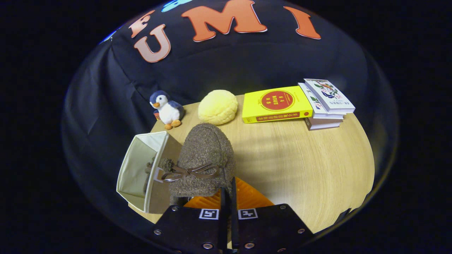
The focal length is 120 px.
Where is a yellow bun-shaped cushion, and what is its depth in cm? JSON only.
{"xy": [218, 107], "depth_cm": 42.3}
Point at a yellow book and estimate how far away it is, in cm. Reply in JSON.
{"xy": [275, 104], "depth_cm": 41.4}
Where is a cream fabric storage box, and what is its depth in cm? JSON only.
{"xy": [136, 166], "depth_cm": 30.5}
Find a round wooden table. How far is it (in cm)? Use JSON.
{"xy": [304, 166], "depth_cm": 28.3}
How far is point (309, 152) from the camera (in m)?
0.301
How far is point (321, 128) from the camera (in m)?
0.328
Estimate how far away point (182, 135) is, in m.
0.523
